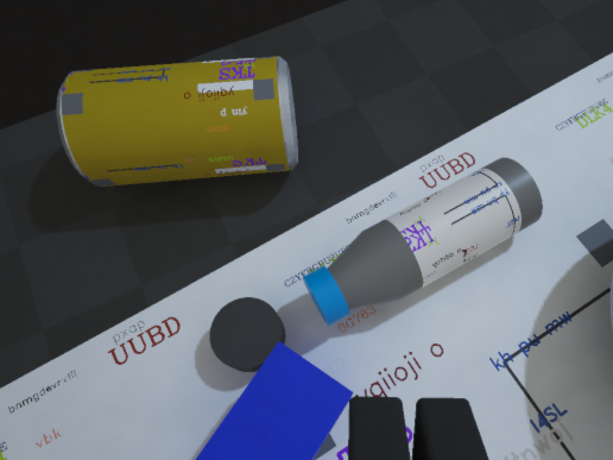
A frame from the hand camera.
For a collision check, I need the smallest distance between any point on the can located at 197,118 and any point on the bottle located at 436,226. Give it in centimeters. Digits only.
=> 5.7
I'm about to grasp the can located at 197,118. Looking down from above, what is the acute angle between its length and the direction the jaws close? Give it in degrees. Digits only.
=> 7
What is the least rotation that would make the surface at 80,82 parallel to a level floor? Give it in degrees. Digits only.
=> 13
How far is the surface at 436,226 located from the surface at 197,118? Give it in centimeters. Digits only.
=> 13.8
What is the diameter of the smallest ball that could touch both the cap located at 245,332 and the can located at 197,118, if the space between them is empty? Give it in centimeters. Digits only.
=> 7.4
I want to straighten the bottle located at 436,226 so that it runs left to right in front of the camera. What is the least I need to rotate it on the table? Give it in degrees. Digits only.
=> 28
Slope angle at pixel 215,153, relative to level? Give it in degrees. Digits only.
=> 69
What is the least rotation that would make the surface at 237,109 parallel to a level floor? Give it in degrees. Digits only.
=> 29
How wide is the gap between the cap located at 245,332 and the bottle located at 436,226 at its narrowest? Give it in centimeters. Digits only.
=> 2.1
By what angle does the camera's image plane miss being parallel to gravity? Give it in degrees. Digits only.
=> 67
